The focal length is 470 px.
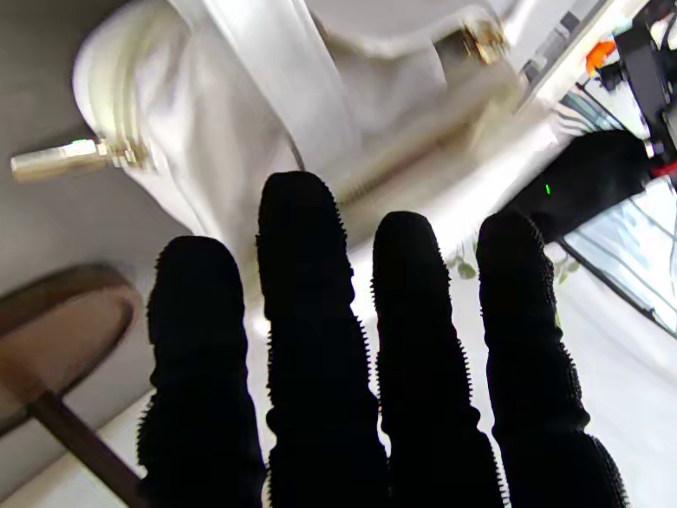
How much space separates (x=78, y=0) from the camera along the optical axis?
14.5cm

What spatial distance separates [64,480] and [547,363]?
463 mm

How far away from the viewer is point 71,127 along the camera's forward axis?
0.179 meters

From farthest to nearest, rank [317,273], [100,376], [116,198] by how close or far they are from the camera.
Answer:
[100,376] > [116,198] > [317,273]

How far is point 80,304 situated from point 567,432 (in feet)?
0.724

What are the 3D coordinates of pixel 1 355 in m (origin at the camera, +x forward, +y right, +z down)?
(0.224, -0.140, 0.043)

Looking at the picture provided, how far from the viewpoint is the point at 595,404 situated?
752 mm

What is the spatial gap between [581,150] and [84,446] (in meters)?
0.339

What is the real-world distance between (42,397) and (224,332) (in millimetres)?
249

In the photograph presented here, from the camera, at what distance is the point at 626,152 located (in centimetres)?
26.8

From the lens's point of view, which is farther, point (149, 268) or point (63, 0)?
point (149, 268)

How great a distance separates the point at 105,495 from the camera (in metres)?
0.440

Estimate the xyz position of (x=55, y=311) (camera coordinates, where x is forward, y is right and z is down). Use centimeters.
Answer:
(22.8, -12.1, 2.5)

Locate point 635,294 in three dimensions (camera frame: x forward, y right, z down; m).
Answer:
(1.060, 0.729, 0.098)

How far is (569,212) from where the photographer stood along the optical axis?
0.285 meters

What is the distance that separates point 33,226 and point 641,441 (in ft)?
2.904

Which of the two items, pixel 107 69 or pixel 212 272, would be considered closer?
pixel 212 272

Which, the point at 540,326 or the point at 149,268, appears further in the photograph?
the point at 149,268

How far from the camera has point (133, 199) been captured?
240mm

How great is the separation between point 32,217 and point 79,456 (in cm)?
15.7

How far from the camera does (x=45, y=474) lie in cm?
43.3

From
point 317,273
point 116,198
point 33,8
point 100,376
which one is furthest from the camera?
point 100,376

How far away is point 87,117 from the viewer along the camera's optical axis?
175mm
